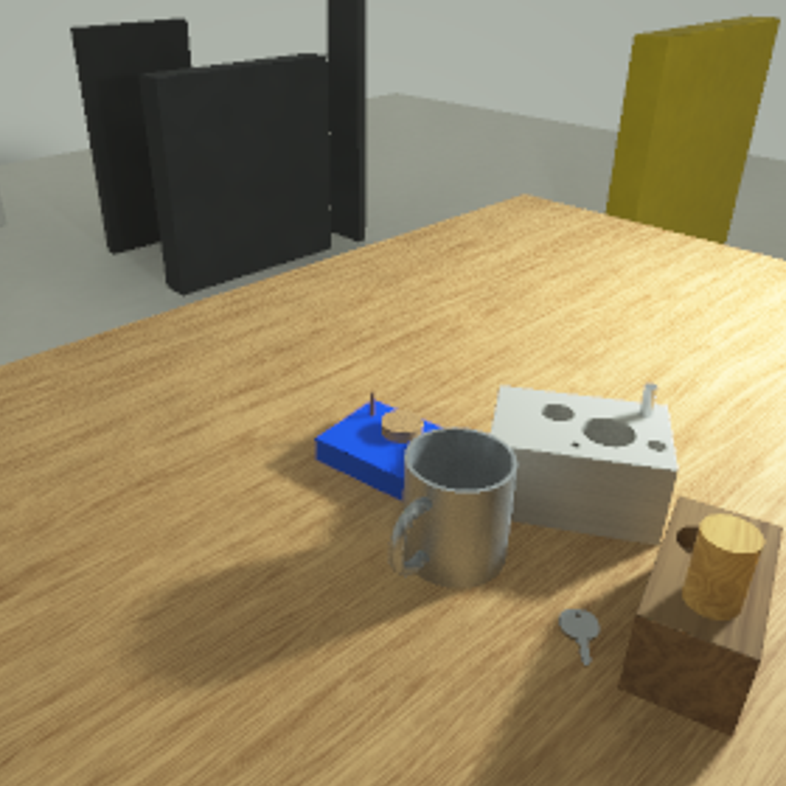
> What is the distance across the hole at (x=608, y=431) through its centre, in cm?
4.0
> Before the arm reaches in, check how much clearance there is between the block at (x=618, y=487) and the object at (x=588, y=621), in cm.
8.4
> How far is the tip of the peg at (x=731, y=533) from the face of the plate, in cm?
5.0
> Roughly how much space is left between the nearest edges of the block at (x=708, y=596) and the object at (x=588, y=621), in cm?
1.9
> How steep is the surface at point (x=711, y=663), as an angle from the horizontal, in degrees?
90
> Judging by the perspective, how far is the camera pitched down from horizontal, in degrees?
31
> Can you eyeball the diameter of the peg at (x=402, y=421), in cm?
3.6
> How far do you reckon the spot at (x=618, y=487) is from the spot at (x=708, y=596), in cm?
14.1
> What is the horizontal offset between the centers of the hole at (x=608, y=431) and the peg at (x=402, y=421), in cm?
16.7
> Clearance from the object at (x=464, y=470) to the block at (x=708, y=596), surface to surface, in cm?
9.7
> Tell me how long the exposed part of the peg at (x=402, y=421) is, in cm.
1.1
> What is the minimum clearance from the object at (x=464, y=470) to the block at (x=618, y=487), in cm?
0.9
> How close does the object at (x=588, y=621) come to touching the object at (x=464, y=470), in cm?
5.2
